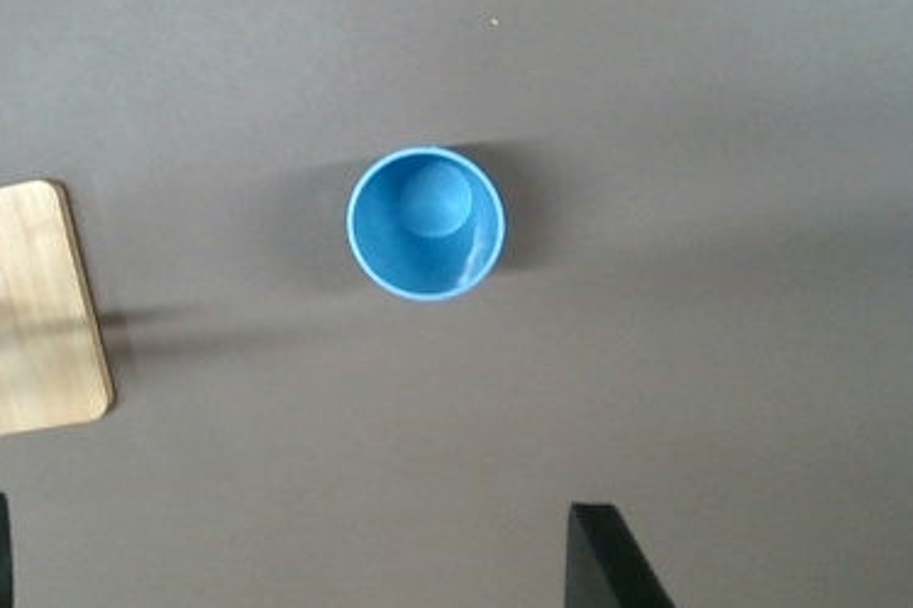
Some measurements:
Is the light-blue cup at (425, 213) on the gripper's right or left side?
Right!
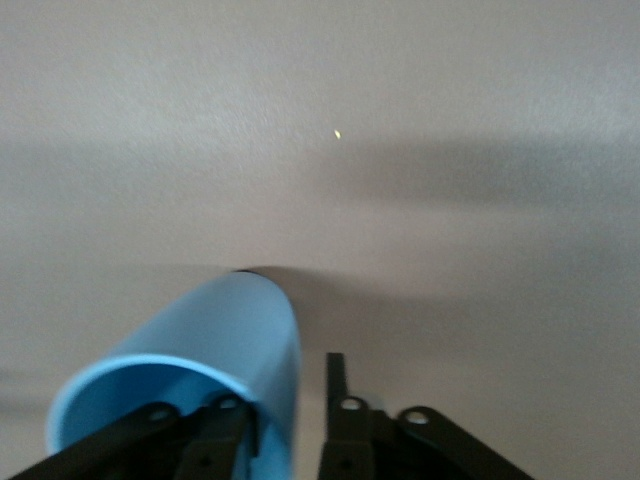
Is the light-blue cup at (225, 337) on the gripper's right or left side?
Left!
